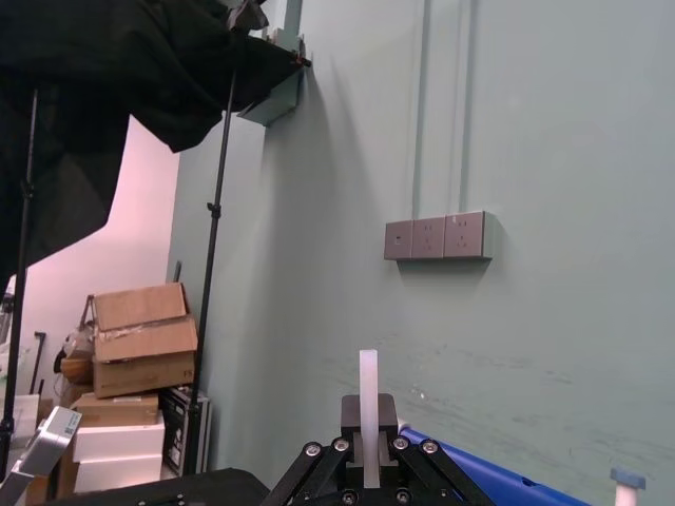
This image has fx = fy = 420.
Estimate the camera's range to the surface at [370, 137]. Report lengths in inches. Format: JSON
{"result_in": 44}
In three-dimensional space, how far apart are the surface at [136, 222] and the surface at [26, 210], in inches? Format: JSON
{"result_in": 60}
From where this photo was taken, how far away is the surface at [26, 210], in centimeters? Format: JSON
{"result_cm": 104}
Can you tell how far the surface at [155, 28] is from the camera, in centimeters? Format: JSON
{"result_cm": 105}
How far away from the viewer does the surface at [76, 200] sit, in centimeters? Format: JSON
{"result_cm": 117}
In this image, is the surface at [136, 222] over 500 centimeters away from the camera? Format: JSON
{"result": false}
